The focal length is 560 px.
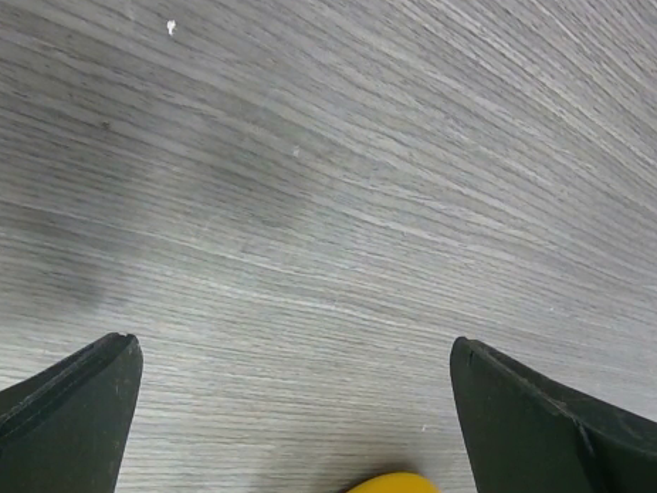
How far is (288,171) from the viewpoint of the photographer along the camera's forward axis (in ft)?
0.559

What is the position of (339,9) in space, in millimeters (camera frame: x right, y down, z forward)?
(3, -65, 157)

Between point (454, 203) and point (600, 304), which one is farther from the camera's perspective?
point (600, 304)

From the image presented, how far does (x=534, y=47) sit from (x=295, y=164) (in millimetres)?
95

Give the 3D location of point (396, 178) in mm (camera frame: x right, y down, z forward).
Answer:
(23, -23, 192)

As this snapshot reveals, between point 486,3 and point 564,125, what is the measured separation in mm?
66

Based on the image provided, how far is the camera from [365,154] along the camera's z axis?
18.2 centimetres

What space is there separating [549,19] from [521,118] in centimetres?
3.4

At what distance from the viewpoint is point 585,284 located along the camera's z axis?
0.279 meters

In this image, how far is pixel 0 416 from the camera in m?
0.083

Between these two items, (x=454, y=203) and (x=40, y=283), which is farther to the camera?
(x=454, y=203)

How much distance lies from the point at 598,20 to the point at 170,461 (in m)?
0.221

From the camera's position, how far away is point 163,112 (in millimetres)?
145

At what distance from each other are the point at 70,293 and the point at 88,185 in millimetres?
32

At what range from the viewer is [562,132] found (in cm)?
22.2

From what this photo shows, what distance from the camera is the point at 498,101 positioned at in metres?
0.199

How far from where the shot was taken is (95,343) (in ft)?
0.417

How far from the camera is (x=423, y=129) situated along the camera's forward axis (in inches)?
7.44

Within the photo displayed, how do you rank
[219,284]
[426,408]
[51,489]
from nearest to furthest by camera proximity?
[51,489], [219,284], [426,408]

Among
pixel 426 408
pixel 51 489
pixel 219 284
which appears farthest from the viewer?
pixel 426 408

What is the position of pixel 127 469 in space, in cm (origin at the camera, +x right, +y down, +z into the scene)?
(-7.1, 7.8, 18.9)

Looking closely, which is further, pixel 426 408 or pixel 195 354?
pixel 426 408

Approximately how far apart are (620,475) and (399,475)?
8.24 inches
